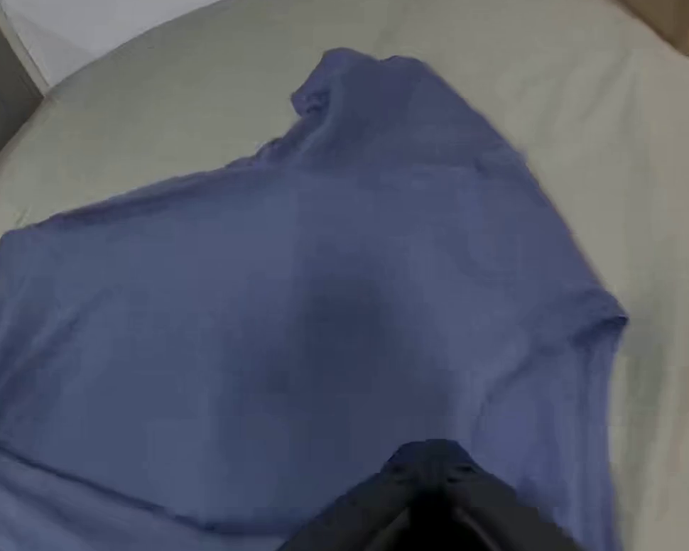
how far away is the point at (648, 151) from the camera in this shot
About 0.245 m.
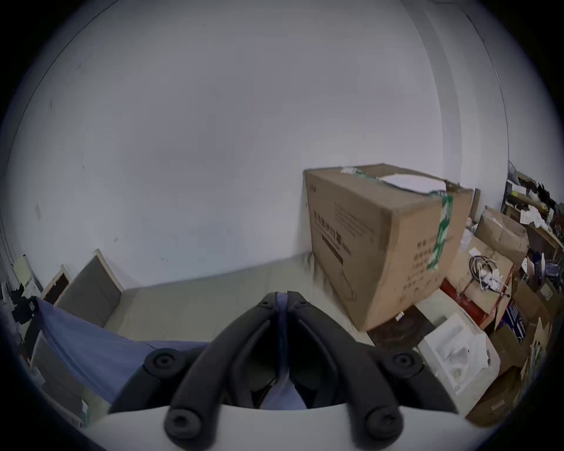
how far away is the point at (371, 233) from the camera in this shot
About 0.364 m.
